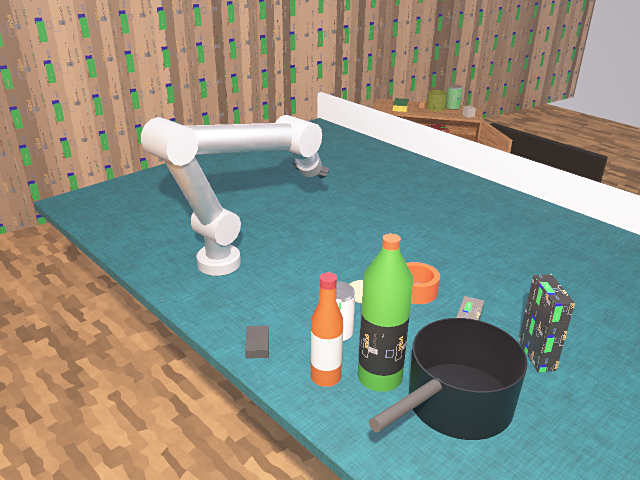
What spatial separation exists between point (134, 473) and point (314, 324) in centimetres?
130.2

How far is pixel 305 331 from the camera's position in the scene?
1.31 m

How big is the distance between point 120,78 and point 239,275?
7.774ft

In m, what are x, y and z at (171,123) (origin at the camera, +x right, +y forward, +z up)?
(-0.307, 1.263, 0.241)

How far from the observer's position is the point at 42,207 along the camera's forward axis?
5.873 ft

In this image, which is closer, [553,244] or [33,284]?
[553,244]

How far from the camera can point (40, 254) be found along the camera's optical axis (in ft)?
10.70

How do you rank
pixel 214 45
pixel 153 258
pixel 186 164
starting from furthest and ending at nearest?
pixel 214 45 → pixel 153 258 → pixel 186 164

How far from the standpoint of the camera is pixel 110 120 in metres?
3.51

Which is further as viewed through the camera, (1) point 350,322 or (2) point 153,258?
(2) point 153,258

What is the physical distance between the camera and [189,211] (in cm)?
178.1

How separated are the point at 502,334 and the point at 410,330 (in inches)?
9.08

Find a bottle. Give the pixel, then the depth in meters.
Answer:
(327,335), 1.105 meters

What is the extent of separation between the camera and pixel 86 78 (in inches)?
131.28

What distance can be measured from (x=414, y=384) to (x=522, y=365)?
0.638ft

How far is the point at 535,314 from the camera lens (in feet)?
3.96

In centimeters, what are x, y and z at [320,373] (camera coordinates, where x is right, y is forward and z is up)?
(0.1, 115.3, -25.2)

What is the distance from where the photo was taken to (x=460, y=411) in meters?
1.03
